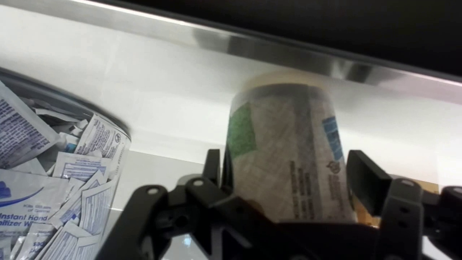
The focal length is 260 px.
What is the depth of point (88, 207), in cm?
24.0
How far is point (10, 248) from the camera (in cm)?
18.9
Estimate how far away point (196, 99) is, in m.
0.19
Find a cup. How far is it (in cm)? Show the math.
Location: (282, 144)
Edges: (230, 169), (341, 147)
Apparent size = sqrt((341 - 230)^2 + (169 - 147)^2) = 113 px
True size ≈ 5.9 cm
Depth = focal length * true size / apparent size = 260 * 5.9 / 113 = 13.6 cm
